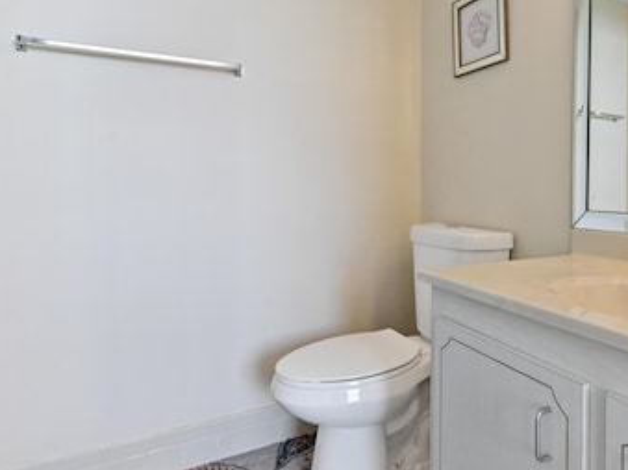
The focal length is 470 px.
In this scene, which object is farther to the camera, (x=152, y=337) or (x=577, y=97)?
(x=152, y=337)

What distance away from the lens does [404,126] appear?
6.59 ft

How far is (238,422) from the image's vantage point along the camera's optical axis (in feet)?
6.14

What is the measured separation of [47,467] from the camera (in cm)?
168

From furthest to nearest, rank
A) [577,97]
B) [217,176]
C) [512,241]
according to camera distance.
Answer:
1. [217,176]
2. [512,241]
3. [577,97]

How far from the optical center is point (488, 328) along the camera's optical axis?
931mm

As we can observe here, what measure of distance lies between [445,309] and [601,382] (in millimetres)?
424

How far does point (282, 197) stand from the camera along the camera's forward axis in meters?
1.86

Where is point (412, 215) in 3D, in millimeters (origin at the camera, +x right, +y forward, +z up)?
(459, 2055, 93)

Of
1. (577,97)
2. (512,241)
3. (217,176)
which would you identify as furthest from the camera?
(217,176)

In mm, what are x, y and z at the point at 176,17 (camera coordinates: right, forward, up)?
(-446, 1657, 754)

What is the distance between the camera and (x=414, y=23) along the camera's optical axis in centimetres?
197

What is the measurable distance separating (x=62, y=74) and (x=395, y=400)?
1409 mm

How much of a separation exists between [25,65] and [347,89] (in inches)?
41.2

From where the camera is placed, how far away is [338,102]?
6.20 feet

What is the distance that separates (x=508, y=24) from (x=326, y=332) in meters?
1.37

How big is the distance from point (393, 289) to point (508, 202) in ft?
2.34

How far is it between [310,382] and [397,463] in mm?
539

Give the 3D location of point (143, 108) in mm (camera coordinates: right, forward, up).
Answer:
(-537, 1663, 433)

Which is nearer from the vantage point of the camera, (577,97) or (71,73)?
(577,97)

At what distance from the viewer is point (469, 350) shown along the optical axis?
3.24ft

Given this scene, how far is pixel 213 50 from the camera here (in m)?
1.71

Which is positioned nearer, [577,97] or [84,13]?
[577,97]
